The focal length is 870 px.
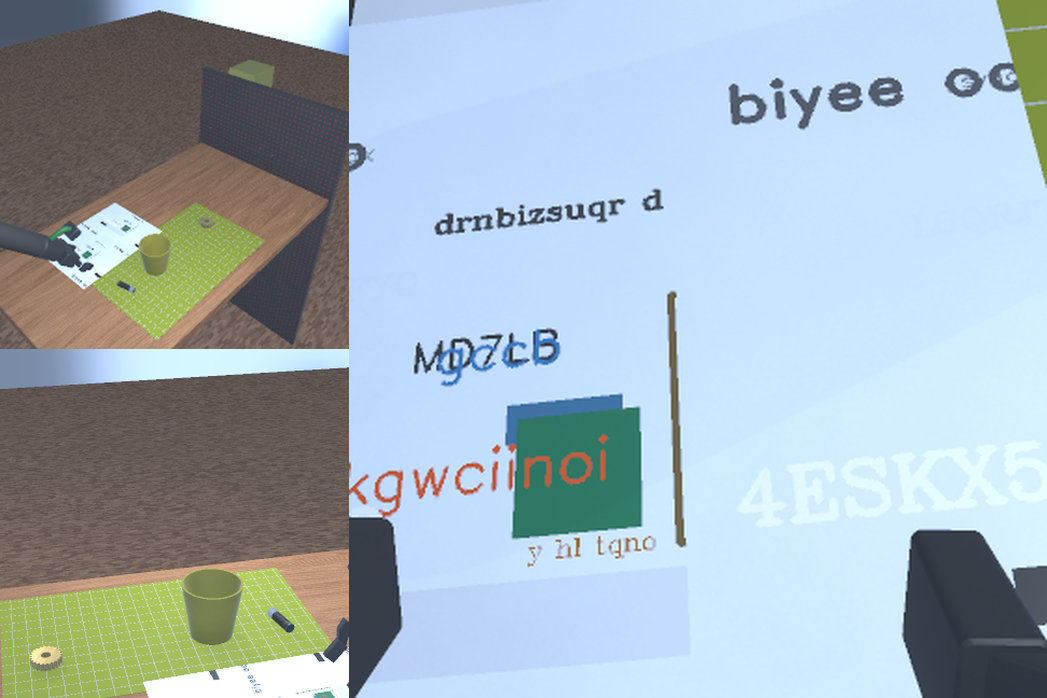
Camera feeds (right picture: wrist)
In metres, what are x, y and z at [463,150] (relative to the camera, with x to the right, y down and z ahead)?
(-0.050, -0.042, 0.191)

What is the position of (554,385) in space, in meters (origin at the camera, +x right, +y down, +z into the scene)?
(-0.026, 0.007, 0.161)

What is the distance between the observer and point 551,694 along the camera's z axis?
0.446ft

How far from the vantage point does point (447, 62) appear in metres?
0.20

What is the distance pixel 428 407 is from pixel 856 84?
0.11 m

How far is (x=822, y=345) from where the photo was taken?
0.16 meters

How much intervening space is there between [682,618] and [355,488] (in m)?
0.06

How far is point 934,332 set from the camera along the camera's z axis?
0.509 feet

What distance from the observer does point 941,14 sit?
0.19 meters

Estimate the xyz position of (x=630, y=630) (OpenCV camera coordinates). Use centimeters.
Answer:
(-1.1, 4.5, 13.9)

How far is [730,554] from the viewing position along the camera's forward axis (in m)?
0.14

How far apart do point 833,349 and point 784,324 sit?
10 millimetres

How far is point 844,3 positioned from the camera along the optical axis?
19.5 cm

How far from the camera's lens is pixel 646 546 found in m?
0.14

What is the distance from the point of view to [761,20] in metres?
0.20
